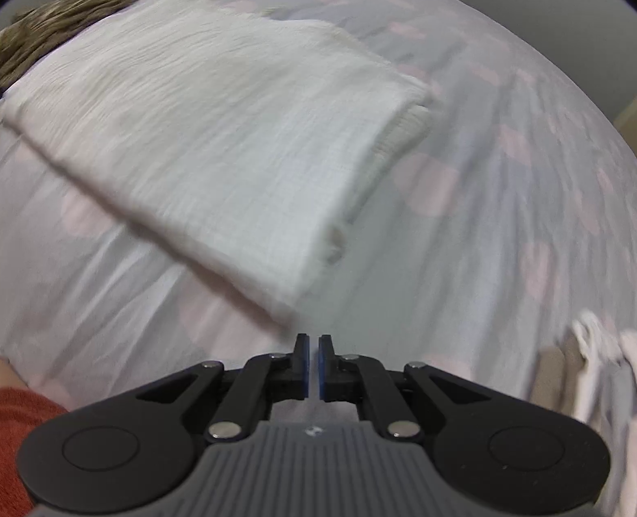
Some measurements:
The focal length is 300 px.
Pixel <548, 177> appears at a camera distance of 0.30 m.
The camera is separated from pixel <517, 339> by 0.21 m.
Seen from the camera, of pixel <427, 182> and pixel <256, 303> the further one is pixel <427, 182>.
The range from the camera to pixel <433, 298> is 0.20 m.
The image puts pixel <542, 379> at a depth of 0.19 m.
